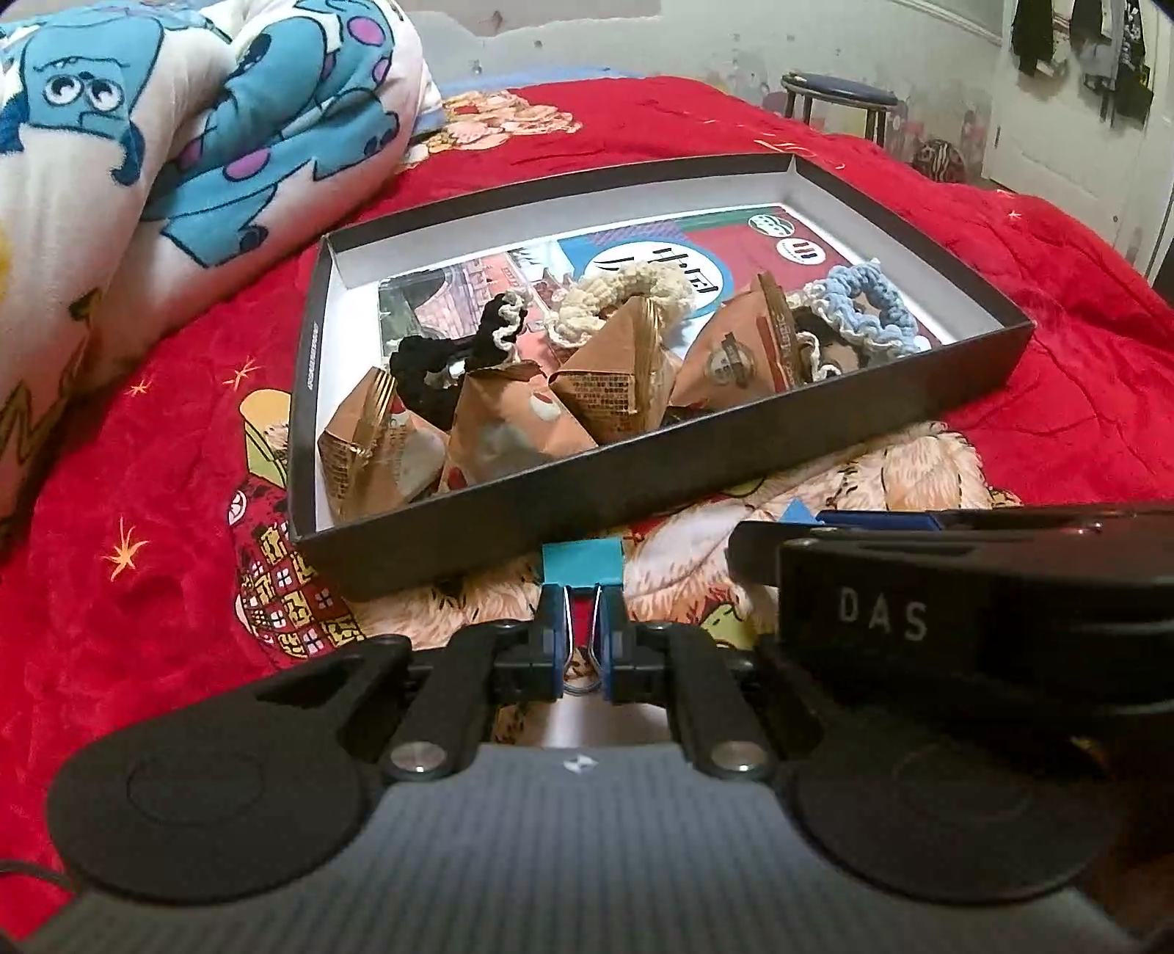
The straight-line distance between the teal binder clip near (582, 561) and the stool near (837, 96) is 1300 millimeters.
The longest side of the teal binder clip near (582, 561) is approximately 25 millimeters.
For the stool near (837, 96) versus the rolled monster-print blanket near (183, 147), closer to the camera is the rolled monster-print blanket.
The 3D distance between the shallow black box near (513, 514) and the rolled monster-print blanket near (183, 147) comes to 370 millimeters.
